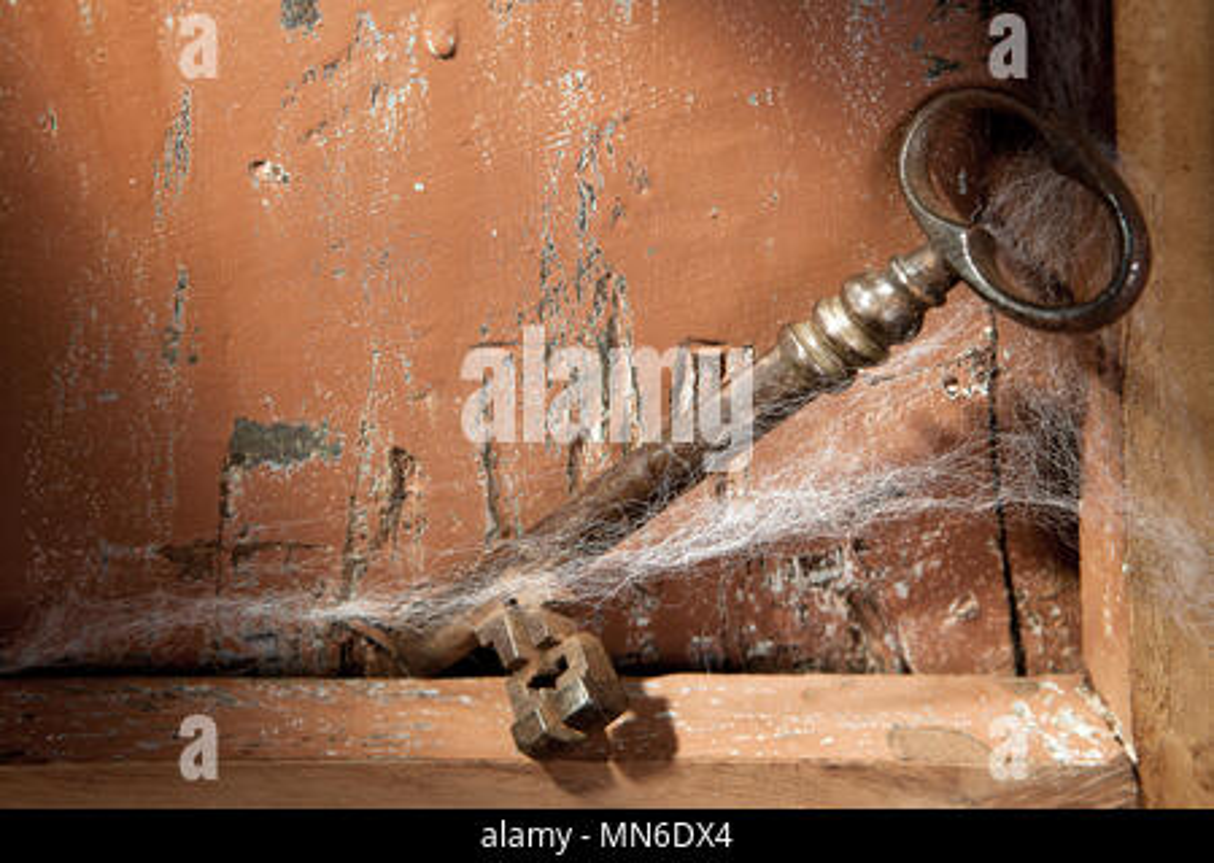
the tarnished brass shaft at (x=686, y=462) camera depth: 0.201 m
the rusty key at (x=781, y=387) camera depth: 0.193 m
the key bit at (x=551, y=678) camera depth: 0.205 m
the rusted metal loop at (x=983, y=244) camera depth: 0.171 m
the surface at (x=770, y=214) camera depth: 0.220 m
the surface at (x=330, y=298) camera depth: 0.226 m
